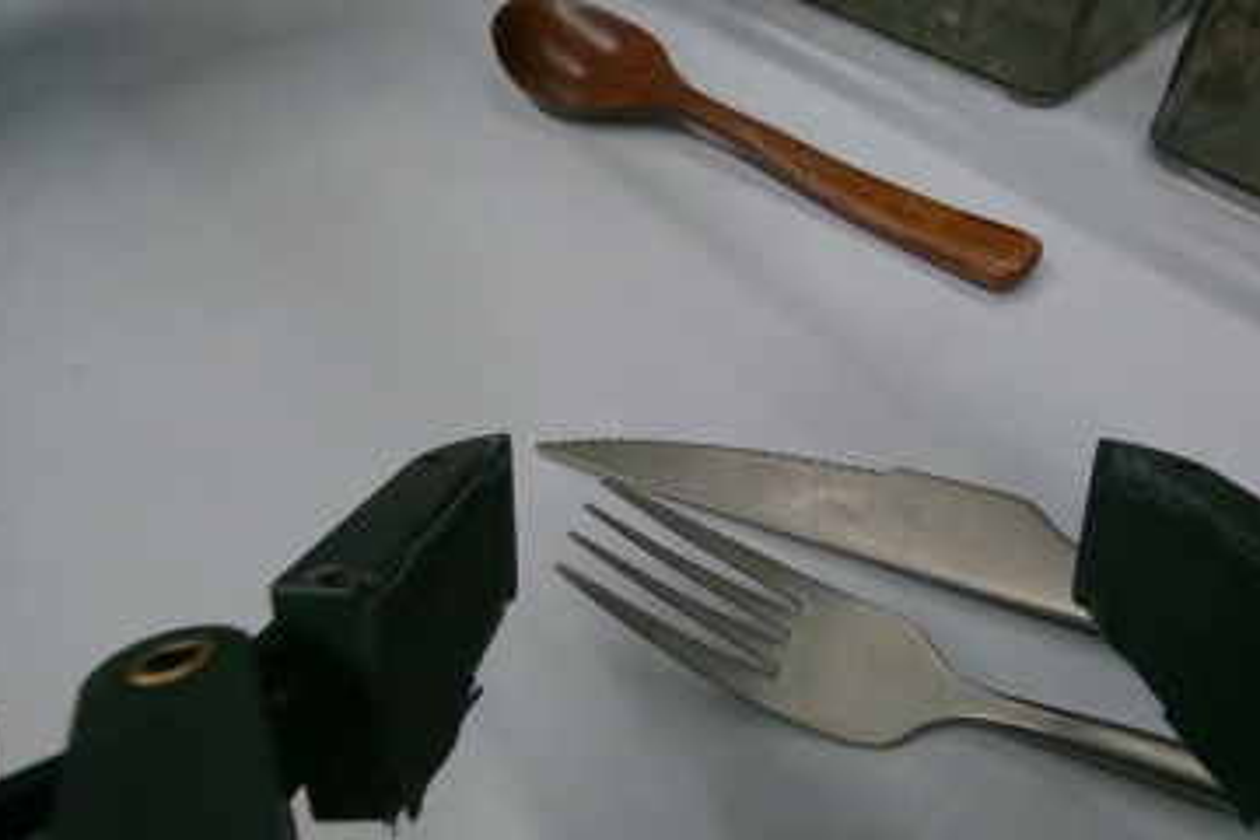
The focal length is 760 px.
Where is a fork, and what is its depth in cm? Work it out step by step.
Position in the image: (848, 673)
Edges: (866, 744), (919, 630)
Size in the image = √((919 - 866)² + (744 - 630)²) = 126 px
Real size ≈ 2.0 cm
Depth = focal length · real size / size in the image = 760 · 2.0 / 126 = 12.1 cm
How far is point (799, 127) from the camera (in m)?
0.21
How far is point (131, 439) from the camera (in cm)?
17.5
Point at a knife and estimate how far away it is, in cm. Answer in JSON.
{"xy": [953, 533], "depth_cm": 13.4}
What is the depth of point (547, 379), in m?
0.17
